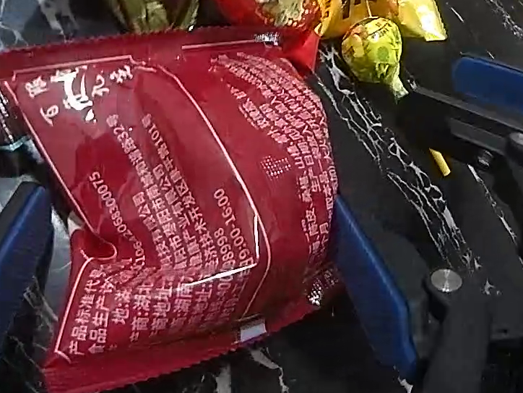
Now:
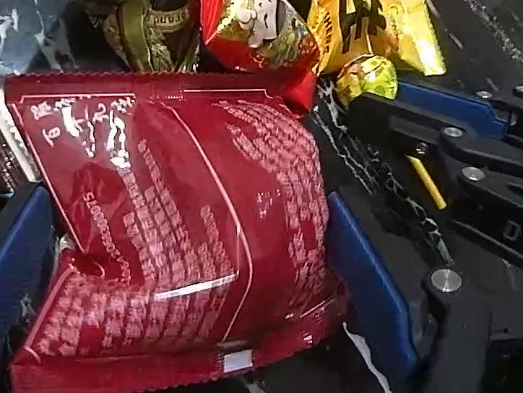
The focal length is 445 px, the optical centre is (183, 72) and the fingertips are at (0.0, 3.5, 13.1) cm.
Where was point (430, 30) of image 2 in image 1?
out of view
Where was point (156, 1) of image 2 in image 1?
out of view
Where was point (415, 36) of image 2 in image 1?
[415, 3]
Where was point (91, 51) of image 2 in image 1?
[91, 13]
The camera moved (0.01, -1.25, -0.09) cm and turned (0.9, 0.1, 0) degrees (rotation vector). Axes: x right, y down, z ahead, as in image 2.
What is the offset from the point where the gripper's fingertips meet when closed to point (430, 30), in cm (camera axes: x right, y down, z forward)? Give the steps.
Same point in image 1: out of view, so can't triangulate
Depth ≈ 18.5 cm
Right of the camera ≈ 11.6 cm
Down from the camera ≈ -2.0 cm
Offset = (right, down, depth) - fingertips = (11.6, -2.0, 18.5) - (0.0, 3.5, 13.1) = (11.6, -5.5, 5.4) cm
Is that point where the fingertips would close? no
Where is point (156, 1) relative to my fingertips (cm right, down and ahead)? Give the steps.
Same point in image 1: out of view, so can't triangulate
Depth ≈ 15.2 cm
Right of the camera = (x - centre x) × depth / focal length = (156 - 183) × 15.2 / 445 = -0.9 cm
Down from the camera = (y - centre y) × depth / focal length = (1 - 72) × 15.2 / 445 = -2.4 cm
Offset = (right, down, depth) - fingertips = (-0.9, -2.4, 15.2) - (0.0, 3.5, 13.1) = (-0.9, -5.9, 2.1) cm
Is that point where the fingertips would close? no
